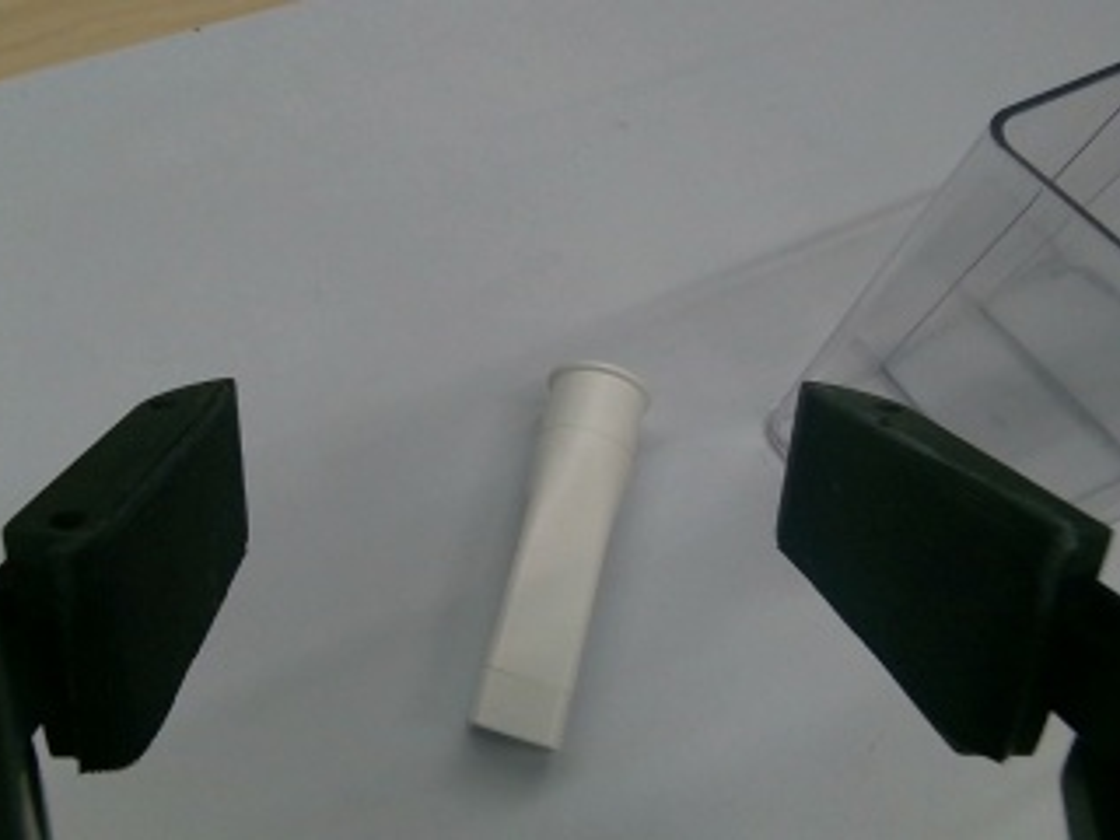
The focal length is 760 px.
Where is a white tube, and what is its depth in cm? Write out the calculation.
Pixel: (596, 393)
Opposite edges: (519, 737), (604, 365)
Size in the image = √((604 − 519)² + (737 − 365)²) = 382 px
Real size ≈ 8.7 cm
Distance from the camera = focal length × real size / size in the image = 760 × 8.7 / 382 = 17.3 cm
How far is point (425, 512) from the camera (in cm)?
19.7
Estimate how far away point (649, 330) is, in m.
0.224
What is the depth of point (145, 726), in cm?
7.6
